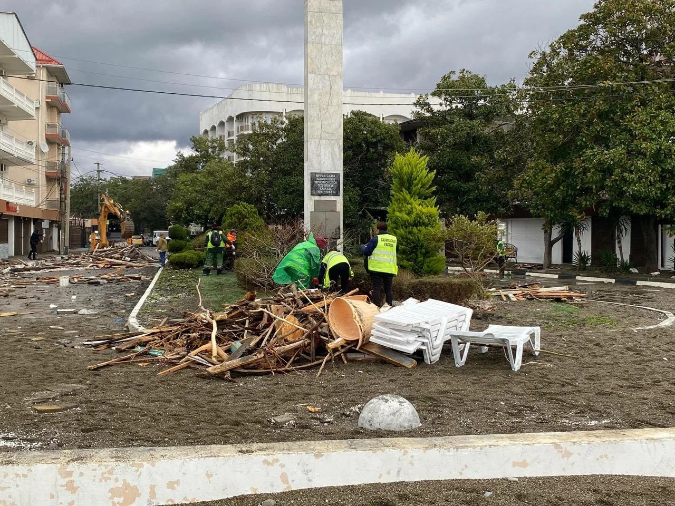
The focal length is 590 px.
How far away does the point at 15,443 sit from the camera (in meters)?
4.55

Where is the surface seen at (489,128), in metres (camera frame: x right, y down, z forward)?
(8.18, -6.73, 32.09)

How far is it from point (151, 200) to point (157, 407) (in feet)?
240

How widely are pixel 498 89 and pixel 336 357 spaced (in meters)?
25.9

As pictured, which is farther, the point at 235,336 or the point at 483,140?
the point at 483,140

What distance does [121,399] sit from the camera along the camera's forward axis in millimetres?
5809

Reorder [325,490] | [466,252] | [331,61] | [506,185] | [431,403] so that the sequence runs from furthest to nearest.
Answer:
[506,185], [331,61], [466,252], [431,403], [325,490]

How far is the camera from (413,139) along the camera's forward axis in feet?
133

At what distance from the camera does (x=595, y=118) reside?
21.7 m

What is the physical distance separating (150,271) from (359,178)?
41.1 feet

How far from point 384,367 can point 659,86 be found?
18.9 metres

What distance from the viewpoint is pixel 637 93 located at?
2116cm

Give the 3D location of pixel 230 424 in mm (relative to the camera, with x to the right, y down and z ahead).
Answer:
(-893, 1436, 4977)

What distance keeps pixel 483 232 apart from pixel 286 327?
7.52m

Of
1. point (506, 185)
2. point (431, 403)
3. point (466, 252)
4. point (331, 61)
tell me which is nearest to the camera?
point (431, 403)

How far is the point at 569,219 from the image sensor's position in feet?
77.0

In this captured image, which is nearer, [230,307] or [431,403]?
[431,403]

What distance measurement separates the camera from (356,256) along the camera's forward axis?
18.4 m

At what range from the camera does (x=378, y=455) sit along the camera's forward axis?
12.7ft

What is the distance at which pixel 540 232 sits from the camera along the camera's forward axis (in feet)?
108

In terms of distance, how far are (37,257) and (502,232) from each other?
96.3 feet

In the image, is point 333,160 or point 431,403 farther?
point 333,160

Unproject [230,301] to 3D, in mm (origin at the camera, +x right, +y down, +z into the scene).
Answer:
(-2318, 1048, 12914)
